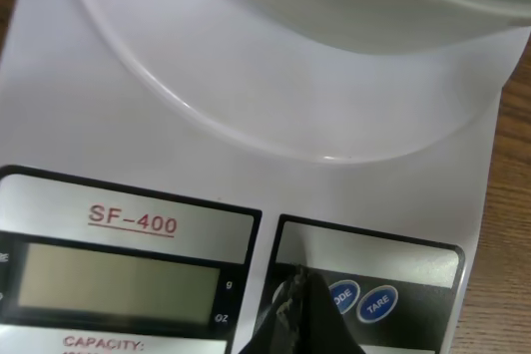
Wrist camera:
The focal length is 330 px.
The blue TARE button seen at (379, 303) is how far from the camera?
roughly 4.3in
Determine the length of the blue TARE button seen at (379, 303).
roughly 0.6in
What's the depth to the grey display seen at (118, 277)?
roughly 3.6in
